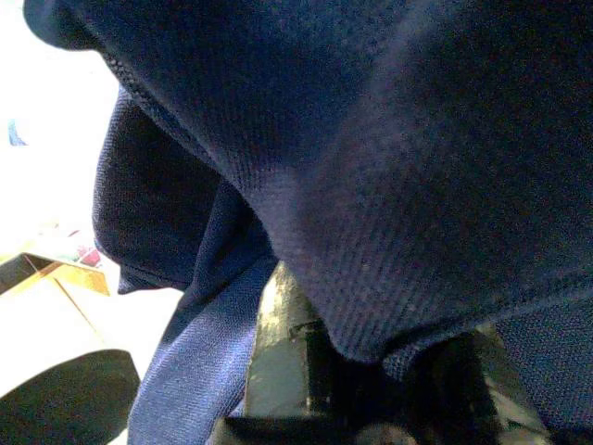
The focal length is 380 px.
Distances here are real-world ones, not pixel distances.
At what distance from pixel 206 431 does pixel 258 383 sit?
0.135ft

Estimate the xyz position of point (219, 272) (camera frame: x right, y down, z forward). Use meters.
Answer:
(-0.022, 0.016, 0.108)

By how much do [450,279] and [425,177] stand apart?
1.5cm

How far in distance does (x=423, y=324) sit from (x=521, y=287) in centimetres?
1.5

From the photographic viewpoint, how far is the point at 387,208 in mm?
51

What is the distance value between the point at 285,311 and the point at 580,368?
0.066 meters

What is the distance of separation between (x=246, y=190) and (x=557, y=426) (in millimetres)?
76

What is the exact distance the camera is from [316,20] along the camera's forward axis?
5.5cm

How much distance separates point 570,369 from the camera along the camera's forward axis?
0.079m

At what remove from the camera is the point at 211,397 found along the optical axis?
0.295 feet

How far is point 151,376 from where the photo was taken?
4.09 inches

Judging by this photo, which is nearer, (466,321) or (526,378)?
(466,321)

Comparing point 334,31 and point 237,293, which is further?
point 237,293

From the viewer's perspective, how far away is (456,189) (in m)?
0.050

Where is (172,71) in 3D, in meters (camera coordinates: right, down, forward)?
(-0.019, -0.022, 0.056)

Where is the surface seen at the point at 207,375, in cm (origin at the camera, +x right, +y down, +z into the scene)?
(-2.3, 4.0, 9.4)

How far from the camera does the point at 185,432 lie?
0.293 ft

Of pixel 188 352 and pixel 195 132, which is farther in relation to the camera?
pixel 188 352

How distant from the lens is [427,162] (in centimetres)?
5.0

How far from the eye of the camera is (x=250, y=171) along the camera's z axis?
0.062m
